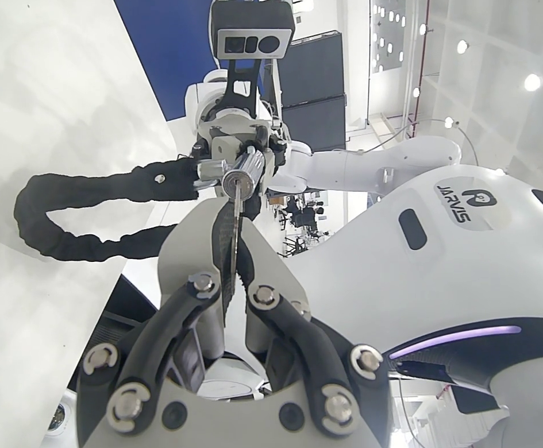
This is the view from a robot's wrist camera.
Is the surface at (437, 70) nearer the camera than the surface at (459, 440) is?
No
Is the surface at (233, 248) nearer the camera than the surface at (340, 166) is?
Yes
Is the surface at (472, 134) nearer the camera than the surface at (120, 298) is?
No
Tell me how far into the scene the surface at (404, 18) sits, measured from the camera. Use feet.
17.5 ft
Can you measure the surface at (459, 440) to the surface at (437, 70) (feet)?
21.0 ft
